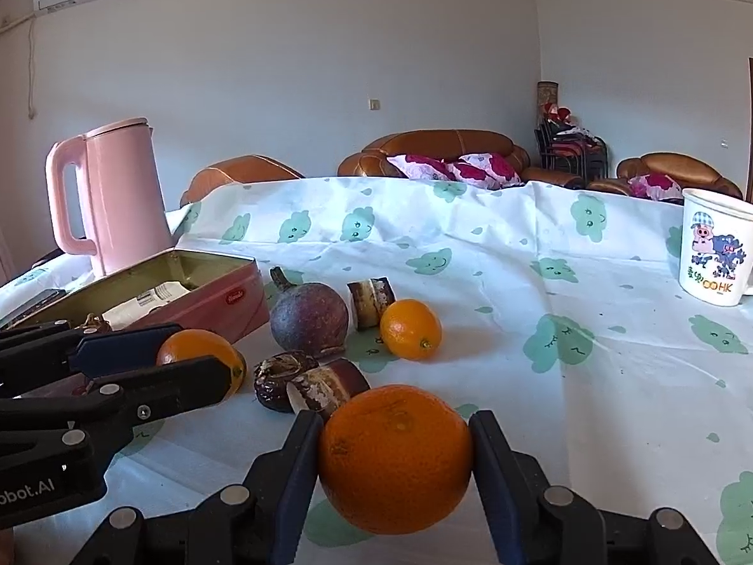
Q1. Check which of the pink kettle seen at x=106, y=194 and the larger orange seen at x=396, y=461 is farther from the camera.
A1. The pink kettle, it's more distant.

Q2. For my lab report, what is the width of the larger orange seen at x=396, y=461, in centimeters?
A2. It measures about 4.2 cm.

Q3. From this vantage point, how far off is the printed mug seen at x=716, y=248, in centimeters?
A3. It's about 25.7 cm away.

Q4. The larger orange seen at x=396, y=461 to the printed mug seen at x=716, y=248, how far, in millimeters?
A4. Roughly 346 mm in a straight line.

